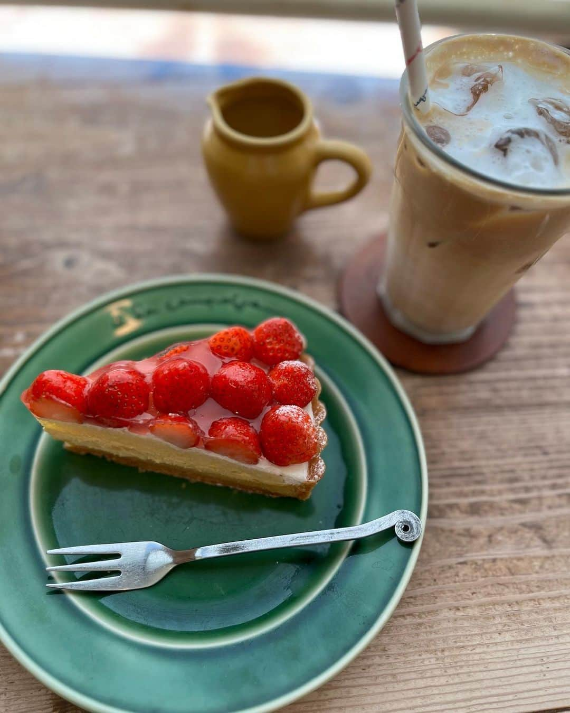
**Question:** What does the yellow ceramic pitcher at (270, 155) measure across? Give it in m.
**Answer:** 0.070 m.

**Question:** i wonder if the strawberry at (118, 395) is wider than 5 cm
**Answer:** No.

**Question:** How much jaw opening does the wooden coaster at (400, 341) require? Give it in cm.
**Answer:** 7.8 cm.

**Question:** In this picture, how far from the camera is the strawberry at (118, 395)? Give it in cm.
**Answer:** 36.0 cm.

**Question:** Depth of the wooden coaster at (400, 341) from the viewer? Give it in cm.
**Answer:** 42.6 cm.

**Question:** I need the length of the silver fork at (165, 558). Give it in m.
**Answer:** 0.142 m.

